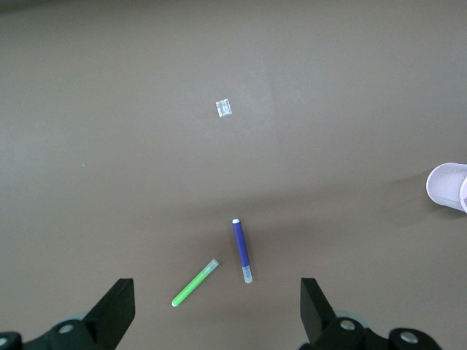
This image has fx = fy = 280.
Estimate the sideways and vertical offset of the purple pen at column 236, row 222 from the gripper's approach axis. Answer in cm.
right 1.0 centimeters, down 5.9 centimeters
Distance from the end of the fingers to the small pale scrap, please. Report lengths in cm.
42.0 centimeters
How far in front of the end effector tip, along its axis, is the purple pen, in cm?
38.6 centimeters
